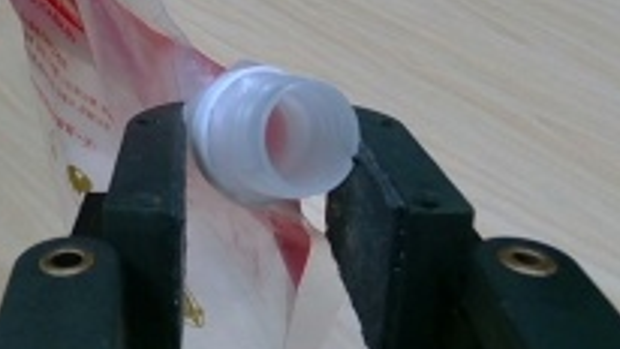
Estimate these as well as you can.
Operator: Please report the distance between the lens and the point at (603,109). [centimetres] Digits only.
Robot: 39.0
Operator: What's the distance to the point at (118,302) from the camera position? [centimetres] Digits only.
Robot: 6.1
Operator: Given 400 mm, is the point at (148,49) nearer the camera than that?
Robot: yes
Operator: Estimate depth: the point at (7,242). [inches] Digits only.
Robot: 12.1
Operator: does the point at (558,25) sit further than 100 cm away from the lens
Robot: no
